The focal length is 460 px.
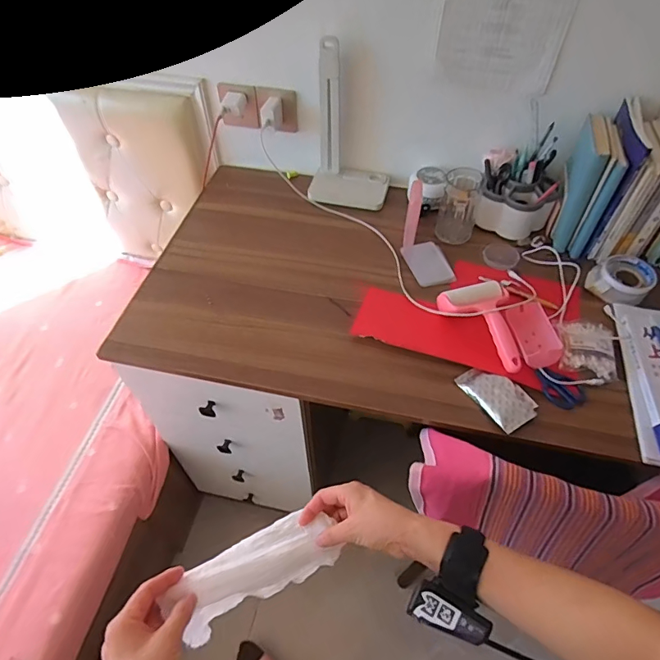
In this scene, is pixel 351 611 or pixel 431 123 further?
pixel 351 611

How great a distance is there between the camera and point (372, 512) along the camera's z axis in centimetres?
45.8

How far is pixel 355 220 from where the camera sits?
100.1 cm

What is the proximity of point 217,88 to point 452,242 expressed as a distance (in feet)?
1.976

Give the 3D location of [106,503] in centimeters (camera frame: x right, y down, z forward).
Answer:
(-47.2, 36.6, 96.5)

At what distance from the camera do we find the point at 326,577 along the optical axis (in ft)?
4.106

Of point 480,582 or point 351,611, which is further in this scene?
point 351,611

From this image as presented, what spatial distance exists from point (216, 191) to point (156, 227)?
0.308 metres

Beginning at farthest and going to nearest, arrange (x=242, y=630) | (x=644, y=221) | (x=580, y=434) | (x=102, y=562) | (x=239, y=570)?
(x=242, y=630) → (x=102, y=562) → (x=644, y=221) → (x=580, y=434) → (x=239, y=570)

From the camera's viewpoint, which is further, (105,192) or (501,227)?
(105,192)

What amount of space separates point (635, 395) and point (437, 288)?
358 mm

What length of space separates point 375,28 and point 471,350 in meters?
0.618

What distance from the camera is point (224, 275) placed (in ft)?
2.911

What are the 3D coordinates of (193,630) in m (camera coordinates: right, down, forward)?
(-0.144, 0.319, 0.486)

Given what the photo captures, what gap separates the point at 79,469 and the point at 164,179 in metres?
0.723

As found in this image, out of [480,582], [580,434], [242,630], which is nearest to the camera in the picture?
[480,582]

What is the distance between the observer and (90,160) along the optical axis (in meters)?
1.184

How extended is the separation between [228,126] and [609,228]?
2.732ft

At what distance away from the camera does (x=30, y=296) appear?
1.352 meters

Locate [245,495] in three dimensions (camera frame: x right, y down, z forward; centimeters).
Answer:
(-22.9, 44.9, 124.2)

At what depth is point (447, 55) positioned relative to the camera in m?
0.836

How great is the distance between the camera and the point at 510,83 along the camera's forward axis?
2.792 ft

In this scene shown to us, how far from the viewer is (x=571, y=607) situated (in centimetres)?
36.7
